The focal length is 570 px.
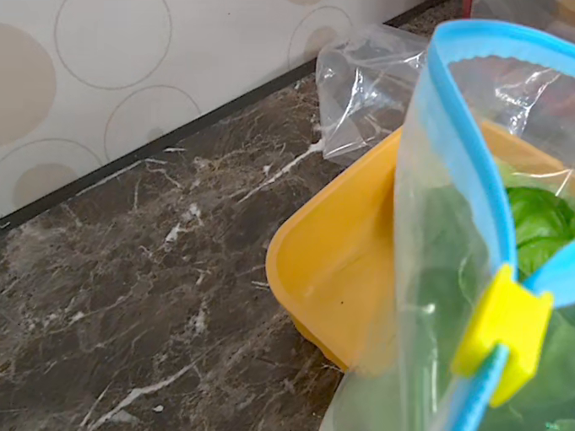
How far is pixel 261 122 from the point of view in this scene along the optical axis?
62.1cm

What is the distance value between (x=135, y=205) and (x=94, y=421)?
0.19 m

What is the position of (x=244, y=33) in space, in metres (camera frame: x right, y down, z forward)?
(-0.040, -0.186, 0.644)

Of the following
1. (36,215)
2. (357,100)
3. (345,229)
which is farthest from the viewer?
(36,215)

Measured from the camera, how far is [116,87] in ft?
1.96

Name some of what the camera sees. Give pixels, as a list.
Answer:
- yellow slider (498, 334)

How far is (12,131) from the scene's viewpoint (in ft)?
1.86

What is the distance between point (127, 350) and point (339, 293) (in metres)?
0.17

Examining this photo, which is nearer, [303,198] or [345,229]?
[345,229]

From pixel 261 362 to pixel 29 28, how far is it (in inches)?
12.56

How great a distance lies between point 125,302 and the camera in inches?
19.86

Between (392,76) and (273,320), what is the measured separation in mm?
249

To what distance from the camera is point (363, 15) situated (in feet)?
2.40

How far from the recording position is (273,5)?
648 mm

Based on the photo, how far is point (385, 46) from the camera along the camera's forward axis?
568 millimetres

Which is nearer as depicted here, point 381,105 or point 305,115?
point 381,105

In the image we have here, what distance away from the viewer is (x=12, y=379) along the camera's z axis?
476 mm

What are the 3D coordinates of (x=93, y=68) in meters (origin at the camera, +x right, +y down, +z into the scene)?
(-0.168, -0.127, 0.576)
